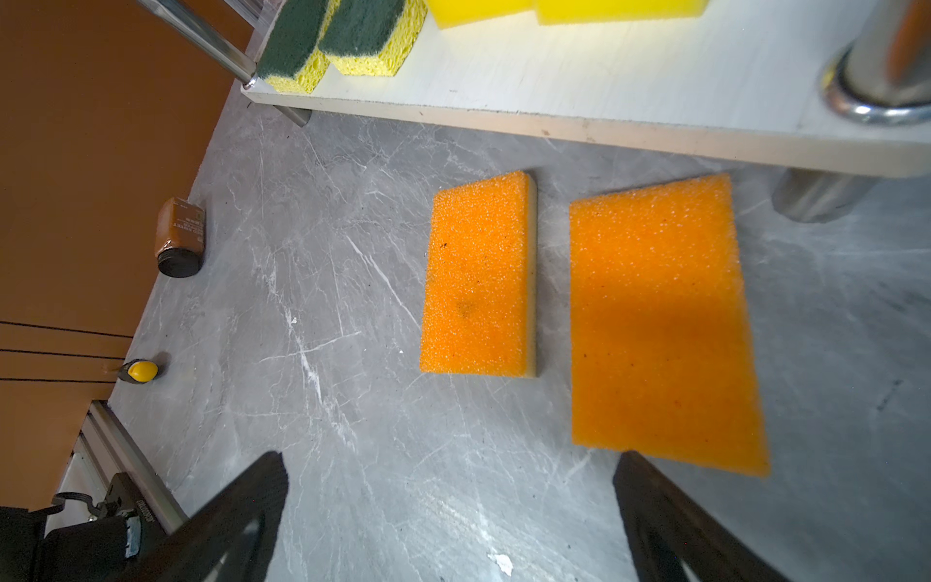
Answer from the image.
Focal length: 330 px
What would the small brown bottle measure tip to tip?
[1] 6 centimeters [2] 11 centimeters [3] 19 centimeters [4] 34 centimeters

2

Tell me the distance from the viewpoint to the rectangular orange-topped foam sponge at 664,377.
[1] 14 centimeters [2] 24 centimeters

1

